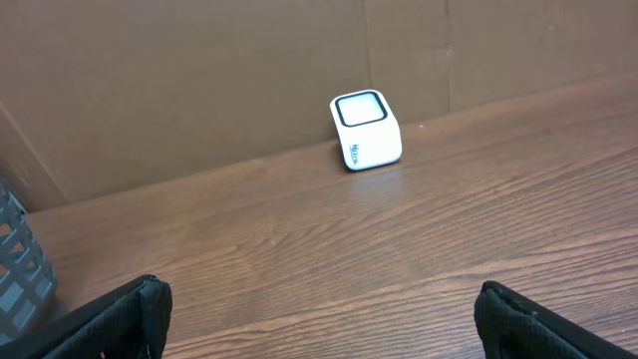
(1) how far away is the white scanner at (366,132) from the camera in this shot
A: 481mm B: 924mm C: 251mm
Solution: A
(2) distance camera pixel (88,82)
A: 564mm B: 2046mm C: 3898mm D: 1074mm
Solution: A
(3) Straight-line distance, the white scanner at (366,132) to pixel (497,170)?
A: 186mm B: 90mm
Solution: A
(4) At what distance from the camera does pixel (619,50) appear?
A: 411mm B: 619mm
Solution: B
(5) Where along the depth axis is pixel (392,218), counting from the camera?
A: 623mm B: 240mm C: 386mm D: 149mm
Solution: C
